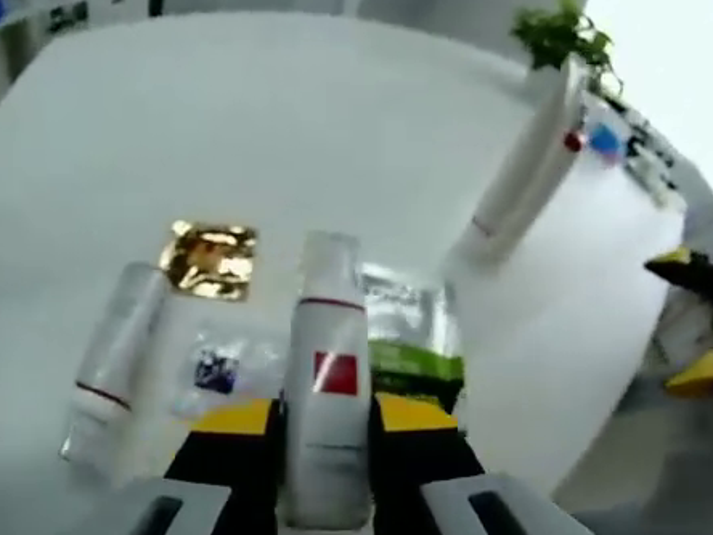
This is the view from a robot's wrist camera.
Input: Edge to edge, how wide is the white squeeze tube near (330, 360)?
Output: 2.8 centimetres
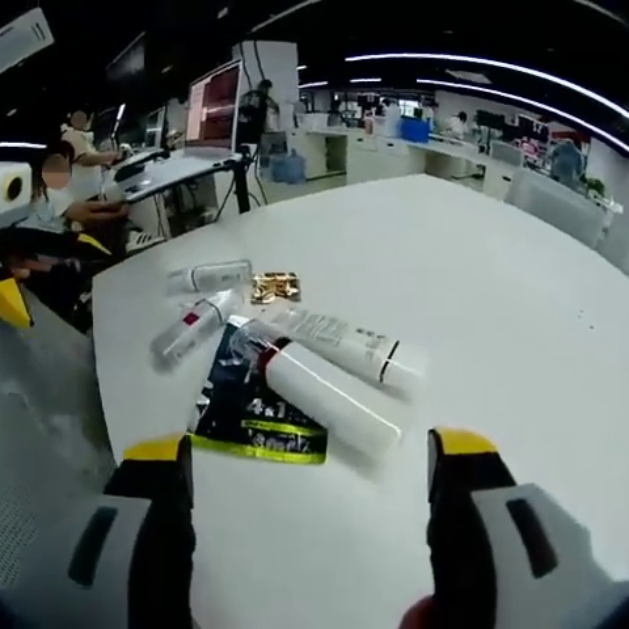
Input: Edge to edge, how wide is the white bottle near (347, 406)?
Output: 4.5 centimetres
